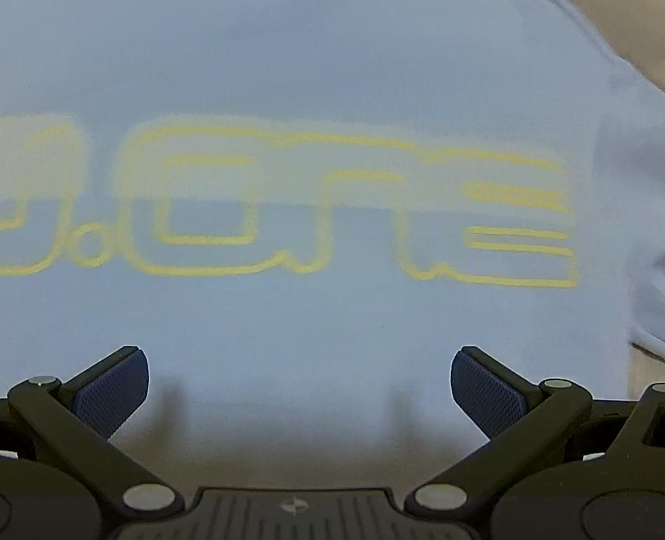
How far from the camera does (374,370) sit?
0.225 meters

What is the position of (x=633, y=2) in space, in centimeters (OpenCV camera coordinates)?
(24.3, -20.6, 29.5)

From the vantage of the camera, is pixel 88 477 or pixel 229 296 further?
pixel 229 296

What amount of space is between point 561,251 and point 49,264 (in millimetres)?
263

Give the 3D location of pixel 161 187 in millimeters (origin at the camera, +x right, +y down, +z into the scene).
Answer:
(-79, -38, 218)

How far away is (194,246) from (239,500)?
17.2 centimetres

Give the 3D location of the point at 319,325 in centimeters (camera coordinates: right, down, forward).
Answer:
(-0.6, 2.5, 22.4)

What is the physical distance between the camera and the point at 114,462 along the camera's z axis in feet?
0.212

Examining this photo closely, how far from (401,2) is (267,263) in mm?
167

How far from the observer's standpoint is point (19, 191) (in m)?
0.201

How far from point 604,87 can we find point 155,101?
27.4cm

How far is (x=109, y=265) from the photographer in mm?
208

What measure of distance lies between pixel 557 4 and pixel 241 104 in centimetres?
22.6

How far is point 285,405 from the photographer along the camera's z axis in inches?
8.53

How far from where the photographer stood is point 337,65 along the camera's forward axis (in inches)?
9.47

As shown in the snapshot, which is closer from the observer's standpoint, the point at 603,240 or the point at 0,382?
the point at 0,382

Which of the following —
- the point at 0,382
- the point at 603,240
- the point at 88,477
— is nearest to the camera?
the point at 88,477

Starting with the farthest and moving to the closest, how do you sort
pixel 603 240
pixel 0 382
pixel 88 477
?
1. pixel 603 240
2. pixel 0 382
3. pixel 88 477

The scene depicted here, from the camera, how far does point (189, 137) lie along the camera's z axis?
0.224 metres

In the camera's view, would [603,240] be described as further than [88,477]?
Yes

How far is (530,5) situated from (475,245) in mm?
170

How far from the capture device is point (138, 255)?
0.212 meters

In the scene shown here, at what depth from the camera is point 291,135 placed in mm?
233
